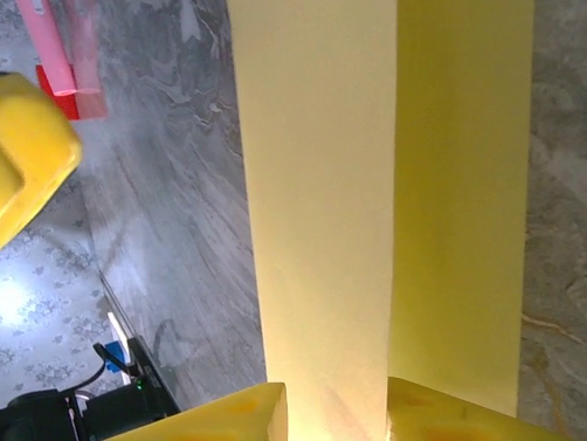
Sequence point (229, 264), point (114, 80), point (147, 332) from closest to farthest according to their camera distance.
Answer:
point (229, 264) → point (114, 80) → point (147, 332)

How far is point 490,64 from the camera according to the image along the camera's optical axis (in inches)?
2.90

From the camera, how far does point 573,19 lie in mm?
62

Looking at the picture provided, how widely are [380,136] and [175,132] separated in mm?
157

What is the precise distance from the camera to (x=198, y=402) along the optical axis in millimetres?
335

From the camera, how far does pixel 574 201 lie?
6.7 centimetres

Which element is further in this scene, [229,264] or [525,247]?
[229,264]

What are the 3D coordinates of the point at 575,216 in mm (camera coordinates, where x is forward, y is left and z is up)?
(67, -43, 1)

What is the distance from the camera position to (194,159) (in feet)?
0.71

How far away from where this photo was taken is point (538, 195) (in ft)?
0.24

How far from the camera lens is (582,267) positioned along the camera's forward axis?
0.07 meters

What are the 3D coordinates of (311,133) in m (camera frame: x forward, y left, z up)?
(0.120, -0.005, 0.023)

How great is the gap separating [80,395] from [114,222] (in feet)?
0.57

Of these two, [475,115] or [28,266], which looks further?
[28,266]

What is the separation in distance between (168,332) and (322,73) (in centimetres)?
30.2

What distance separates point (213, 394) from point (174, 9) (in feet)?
0.72

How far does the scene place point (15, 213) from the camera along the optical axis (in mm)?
148

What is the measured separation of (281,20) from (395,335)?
0.285 ft

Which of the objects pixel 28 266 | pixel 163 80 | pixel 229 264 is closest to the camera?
pixel 229 264

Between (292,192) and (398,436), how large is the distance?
8.0 centimetres

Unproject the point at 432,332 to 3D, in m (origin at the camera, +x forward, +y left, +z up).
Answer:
(0.097, -0.030, -0.024)

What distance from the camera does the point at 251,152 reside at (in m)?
0.16

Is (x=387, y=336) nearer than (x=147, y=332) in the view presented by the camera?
Yes
